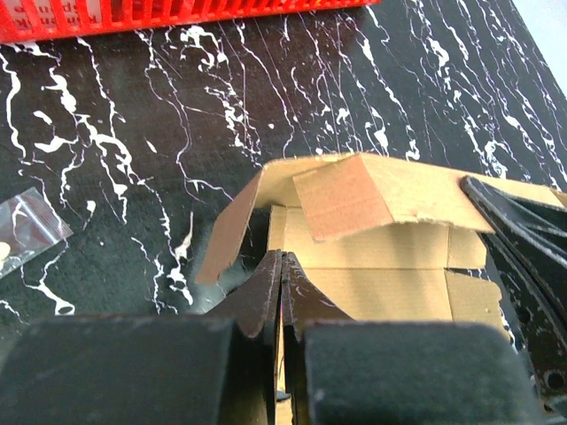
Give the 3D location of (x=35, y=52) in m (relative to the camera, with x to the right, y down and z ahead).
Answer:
(-0.172, -0.113, 0.236)

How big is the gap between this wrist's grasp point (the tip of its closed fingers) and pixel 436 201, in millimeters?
93

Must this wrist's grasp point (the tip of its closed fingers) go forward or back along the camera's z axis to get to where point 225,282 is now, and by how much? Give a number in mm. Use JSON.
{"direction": "forward", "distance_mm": 96}

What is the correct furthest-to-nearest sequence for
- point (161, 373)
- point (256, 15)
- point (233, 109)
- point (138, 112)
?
point (256, 15)
point (233, 109)
point (138, 112)
point (161, 373)

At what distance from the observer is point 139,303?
0.22 meters

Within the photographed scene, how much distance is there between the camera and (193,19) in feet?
0.91

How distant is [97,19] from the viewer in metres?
0.24

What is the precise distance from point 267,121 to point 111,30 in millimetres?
133

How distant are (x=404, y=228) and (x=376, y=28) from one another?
249 millimetres

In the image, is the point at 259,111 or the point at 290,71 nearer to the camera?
the point at 259,111

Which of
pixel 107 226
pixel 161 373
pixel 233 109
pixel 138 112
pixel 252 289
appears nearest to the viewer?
pixel 161 373

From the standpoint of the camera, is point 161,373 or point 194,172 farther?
point 194,172

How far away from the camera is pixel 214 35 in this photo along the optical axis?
302 millimetres

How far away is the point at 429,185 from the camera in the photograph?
0.627 ft

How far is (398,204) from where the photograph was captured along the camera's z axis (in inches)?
6.57

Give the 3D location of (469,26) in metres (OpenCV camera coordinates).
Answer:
(0.265, -0.273, 0.491)

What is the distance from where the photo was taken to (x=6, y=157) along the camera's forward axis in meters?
0.21

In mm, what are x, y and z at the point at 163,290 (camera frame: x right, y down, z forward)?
(-80, 50, 227)

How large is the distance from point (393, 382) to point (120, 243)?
8.93 inches

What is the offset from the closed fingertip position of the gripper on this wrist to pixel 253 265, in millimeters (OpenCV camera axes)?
(-21, 18, 108)

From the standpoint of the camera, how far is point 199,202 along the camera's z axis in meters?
0.25

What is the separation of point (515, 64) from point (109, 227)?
0.59m

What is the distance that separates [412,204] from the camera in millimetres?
172

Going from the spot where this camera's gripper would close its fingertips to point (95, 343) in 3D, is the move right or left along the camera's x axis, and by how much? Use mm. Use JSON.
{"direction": "left", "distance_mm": 16}

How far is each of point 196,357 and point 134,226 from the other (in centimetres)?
22.0

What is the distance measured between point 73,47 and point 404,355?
0.30 metres

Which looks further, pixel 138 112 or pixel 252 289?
pixel 138 112
